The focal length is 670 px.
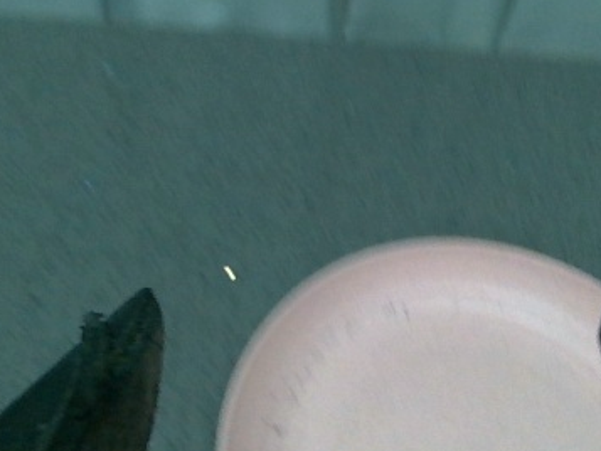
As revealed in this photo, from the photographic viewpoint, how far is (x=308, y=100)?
492 mm

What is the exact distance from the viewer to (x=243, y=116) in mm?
473

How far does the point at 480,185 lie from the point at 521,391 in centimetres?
15.4

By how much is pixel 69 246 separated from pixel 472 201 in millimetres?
245

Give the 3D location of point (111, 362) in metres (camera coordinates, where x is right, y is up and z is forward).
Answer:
(-0.023, -0.016, 0.082)

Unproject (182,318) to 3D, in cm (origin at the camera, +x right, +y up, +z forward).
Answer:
(-6.1, -4.8, 35.2)

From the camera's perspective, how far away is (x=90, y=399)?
0.08 m

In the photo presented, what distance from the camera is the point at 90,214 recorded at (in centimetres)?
40.1

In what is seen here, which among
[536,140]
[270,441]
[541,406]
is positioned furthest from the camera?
[536,140]

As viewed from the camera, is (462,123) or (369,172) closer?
(369,172)

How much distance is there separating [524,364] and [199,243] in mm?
187

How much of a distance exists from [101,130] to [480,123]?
0.878 ft

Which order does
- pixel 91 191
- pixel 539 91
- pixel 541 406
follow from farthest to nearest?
1. pixel 539 91
2. pixel 91 191
3. pixel 541 406

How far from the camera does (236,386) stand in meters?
0.29

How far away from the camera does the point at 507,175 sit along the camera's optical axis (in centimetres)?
44.5

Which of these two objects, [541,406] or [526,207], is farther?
[526,207]

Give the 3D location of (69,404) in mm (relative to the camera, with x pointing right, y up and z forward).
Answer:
(-25, -20, 75)

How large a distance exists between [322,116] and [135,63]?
0.507 feet

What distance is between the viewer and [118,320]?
0.09m

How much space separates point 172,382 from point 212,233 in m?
0.10

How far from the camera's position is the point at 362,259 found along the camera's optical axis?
346 millimetres

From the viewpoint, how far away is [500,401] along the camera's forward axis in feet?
1.05
